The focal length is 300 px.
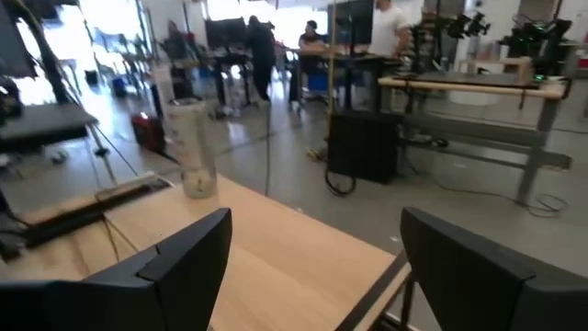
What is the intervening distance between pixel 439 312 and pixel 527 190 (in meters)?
2.804

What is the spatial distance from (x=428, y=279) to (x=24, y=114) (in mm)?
1502

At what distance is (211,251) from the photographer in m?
0.086

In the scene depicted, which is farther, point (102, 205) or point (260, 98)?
point (260, 98)

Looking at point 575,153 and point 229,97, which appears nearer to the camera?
point 575,153

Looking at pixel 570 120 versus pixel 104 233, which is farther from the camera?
pixel 570 120

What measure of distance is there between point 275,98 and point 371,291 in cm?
529.2

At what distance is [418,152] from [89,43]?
4.653m

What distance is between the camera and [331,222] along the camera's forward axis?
2.116 meters

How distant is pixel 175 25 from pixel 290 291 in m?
5.205

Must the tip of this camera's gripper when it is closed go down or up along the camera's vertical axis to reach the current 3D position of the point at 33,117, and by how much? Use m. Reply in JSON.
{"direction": "up", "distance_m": 0.203}

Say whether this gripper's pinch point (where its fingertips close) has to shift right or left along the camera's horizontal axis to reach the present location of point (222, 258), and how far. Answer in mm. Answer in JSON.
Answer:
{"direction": "left", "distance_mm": 33}

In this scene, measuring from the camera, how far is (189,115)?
437 millimetres

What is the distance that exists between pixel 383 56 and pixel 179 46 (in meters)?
3.262

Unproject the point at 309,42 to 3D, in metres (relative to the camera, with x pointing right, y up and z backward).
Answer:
(0.249, 1.803, -4.304)

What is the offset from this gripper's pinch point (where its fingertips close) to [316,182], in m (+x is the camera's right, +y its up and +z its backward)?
(0.211, -0.115, -2.596)

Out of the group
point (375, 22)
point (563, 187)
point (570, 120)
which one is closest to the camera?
point (563, 187)

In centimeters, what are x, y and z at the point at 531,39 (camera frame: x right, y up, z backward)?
(175.7, 93.6, -216.8)

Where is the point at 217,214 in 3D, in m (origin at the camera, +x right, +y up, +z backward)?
(-0.025, -0.016, -0.099)

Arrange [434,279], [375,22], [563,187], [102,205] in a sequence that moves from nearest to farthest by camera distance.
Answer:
[434,279], [102,205], [563,187], [375,22]

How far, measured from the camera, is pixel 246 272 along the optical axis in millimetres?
337

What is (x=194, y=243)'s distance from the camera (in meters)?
0.076

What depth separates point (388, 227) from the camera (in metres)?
2.032

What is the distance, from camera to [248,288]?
0.316 m

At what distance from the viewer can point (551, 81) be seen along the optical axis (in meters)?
2.036

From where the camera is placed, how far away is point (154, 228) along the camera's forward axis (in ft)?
1.372

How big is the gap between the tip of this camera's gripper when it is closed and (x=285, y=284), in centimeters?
23.6
